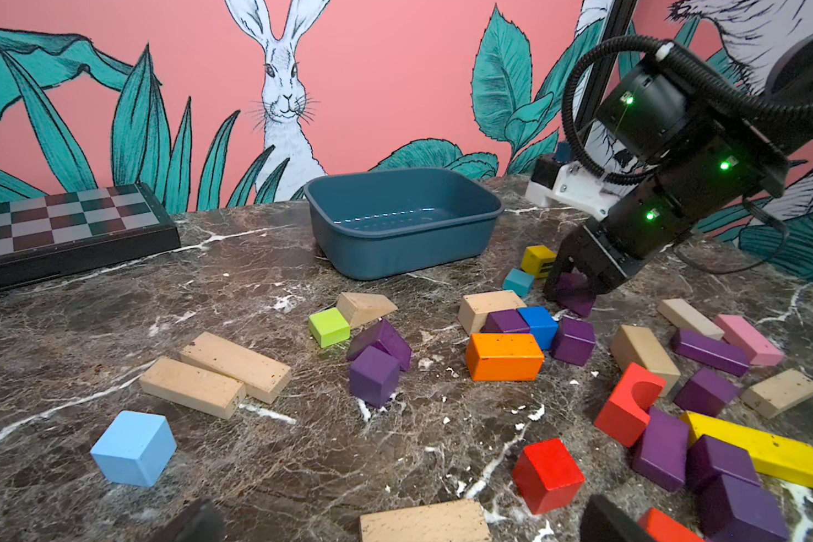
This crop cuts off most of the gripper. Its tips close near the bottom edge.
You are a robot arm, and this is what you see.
Measured from the fingertips in the gripper frame, the plain wooden bar lies two centimetres to the right, twelve centimetres down and seven centimetres forward.
